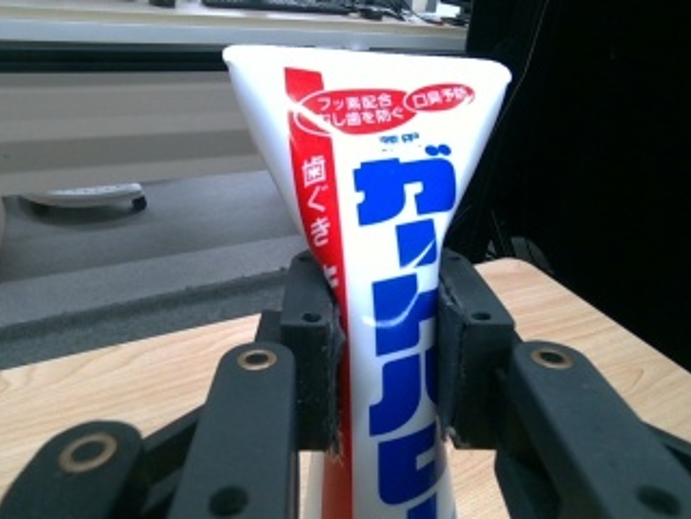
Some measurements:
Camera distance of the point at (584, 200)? I'd estimate 1152 mm.
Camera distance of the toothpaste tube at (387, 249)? I'd estimate 87 mm.
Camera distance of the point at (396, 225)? I'd estimate 88 mm.
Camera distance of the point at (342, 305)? I'd estimate 87 mm.
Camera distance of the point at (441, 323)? I'd estimate 87 mm.
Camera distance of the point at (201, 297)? I'd estimate 1428 mm.
